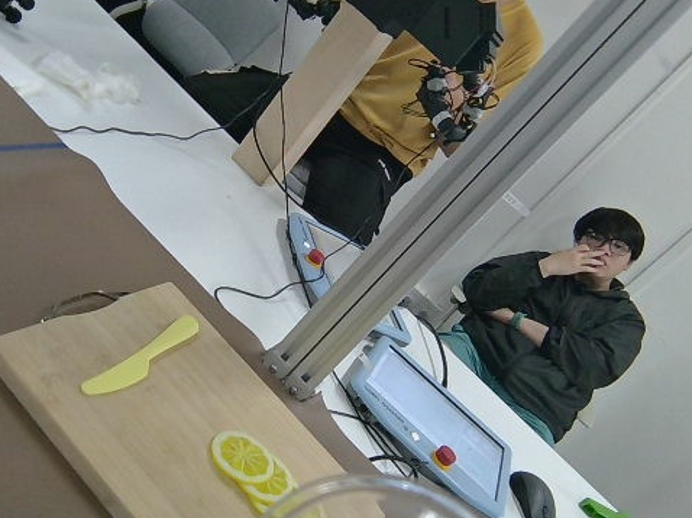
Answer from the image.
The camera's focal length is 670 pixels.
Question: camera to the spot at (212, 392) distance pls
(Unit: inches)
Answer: Its depth is about 24.6 in.

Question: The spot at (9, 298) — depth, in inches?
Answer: Looks like 22.3 in.

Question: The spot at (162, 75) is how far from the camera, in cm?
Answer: The camera is 149.3 cm from the spot at (162, 75).

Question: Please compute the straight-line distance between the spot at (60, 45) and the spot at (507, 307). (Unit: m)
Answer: My estimate is 1.475 m.

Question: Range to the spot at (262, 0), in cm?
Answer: Depth: 236.4 cm.

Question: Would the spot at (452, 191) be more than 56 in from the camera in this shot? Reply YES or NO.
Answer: NO

